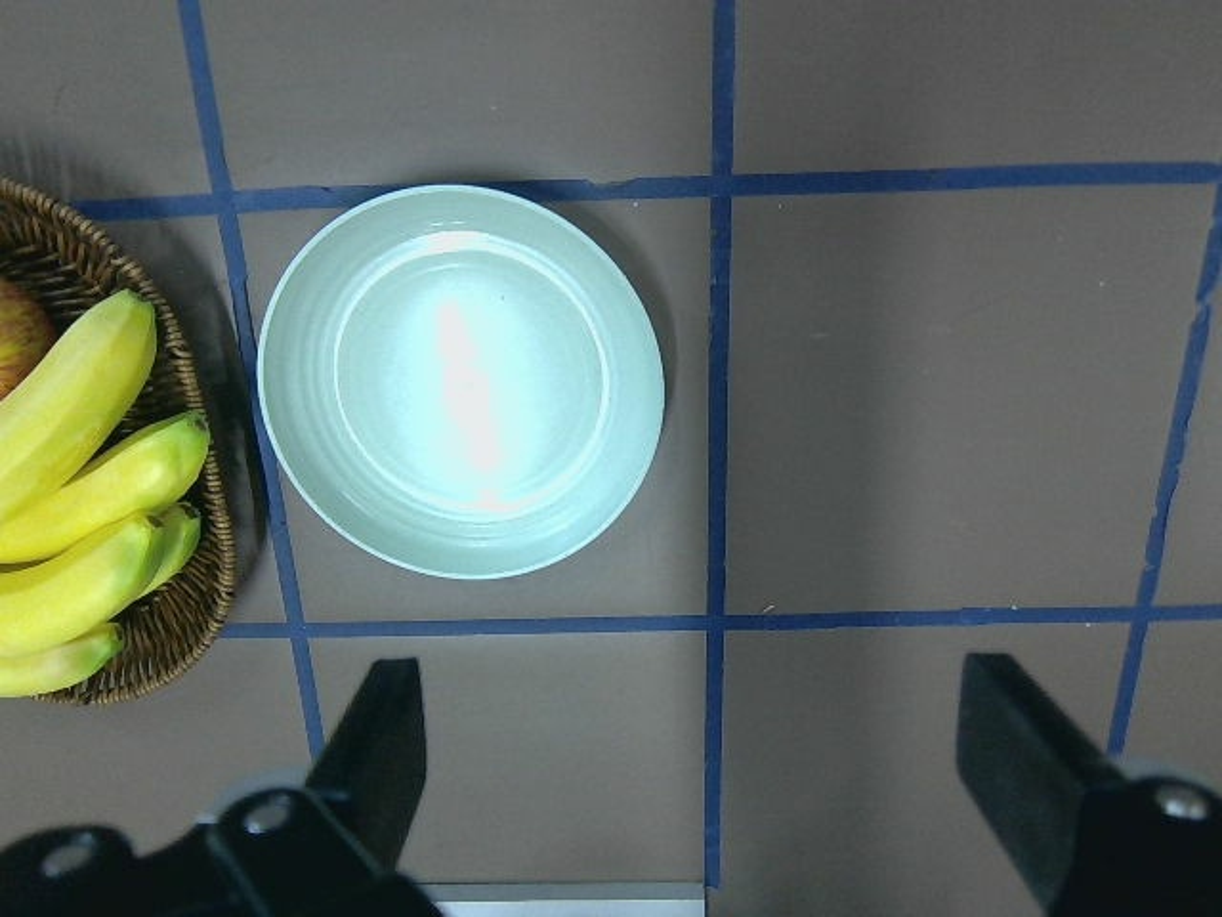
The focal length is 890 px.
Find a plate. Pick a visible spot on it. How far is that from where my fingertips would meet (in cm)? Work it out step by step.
Where the fingertips would meet: at (690, 672), depth ≈ 15.9 cm
Plate: at (464, 392), depth ≈ 45.0 cm
Ahead = object depth − fingertip depth = 45.0 − 15.9 = 29.1 cm
Right of the fingertips ≈ -9.3 cm
Down from the fingertips ≈ -7.0 cm
Total distance = √(ahead² + right² + down²) = √(29.1² + (-9.3)² + (-7.0)²) = 31.3 cm
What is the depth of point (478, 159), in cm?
41.9
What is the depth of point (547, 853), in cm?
56.5
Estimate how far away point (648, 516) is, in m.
0.482
